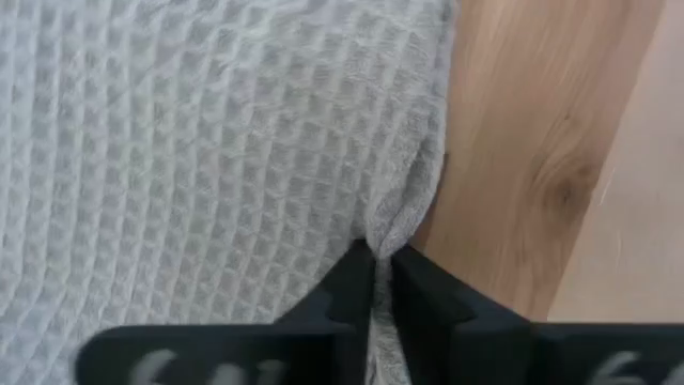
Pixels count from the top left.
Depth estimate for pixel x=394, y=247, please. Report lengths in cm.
9.8 cm

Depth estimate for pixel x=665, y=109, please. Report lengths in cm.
9.0 cm

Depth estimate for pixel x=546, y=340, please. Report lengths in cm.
3.5 cm

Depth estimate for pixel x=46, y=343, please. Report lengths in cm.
12.0 cm

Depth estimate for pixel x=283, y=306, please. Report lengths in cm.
11.0 cm

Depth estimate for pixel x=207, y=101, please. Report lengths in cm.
9.8 cm

